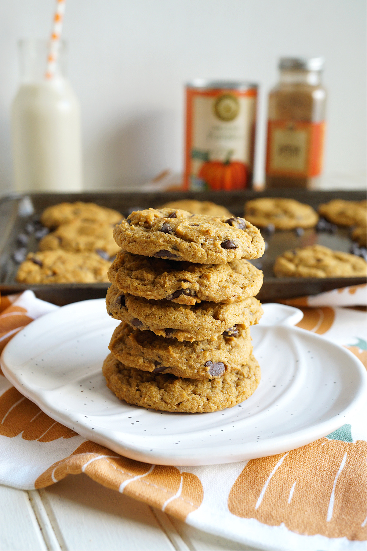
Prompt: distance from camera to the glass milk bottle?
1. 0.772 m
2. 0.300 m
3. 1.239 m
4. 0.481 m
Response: 1

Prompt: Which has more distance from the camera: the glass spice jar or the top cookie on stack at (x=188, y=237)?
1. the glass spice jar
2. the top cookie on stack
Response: 1

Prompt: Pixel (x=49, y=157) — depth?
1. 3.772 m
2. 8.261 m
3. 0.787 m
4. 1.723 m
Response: 3

